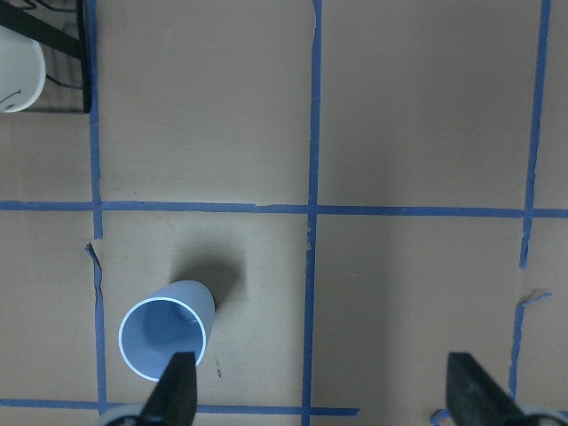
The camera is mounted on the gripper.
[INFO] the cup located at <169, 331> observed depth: 0.451 meters.
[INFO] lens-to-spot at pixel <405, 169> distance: 0.457 meters.
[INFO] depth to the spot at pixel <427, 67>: 0.445 meters.
